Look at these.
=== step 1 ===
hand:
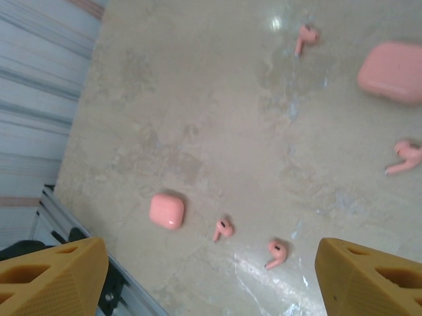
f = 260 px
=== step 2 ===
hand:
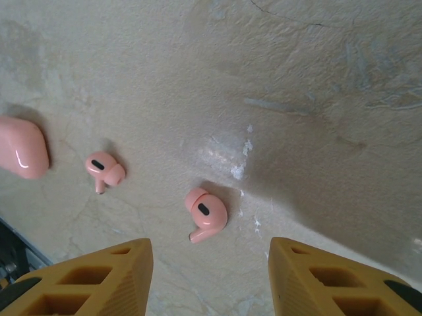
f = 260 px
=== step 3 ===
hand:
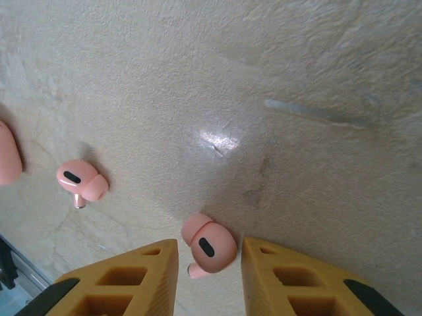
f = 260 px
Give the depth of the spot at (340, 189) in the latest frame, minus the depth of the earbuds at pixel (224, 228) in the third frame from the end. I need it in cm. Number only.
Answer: -23.9
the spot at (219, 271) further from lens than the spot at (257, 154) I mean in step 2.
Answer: Yes.
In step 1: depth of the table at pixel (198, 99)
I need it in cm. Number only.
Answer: 37.8
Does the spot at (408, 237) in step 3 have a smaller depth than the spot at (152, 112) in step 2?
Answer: Yes.
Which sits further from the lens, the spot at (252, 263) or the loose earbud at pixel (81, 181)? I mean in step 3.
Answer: loose earbud at pixel (81, 181)
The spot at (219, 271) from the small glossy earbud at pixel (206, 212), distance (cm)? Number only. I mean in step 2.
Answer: 4.4
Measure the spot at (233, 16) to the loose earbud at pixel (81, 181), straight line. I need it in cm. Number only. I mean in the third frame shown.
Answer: 9.3
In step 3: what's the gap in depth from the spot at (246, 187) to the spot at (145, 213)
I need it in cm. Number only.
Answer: 3.4
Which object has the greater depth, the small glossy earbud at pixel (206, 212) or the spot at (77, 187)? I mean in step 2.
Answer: spot at (77, 187)
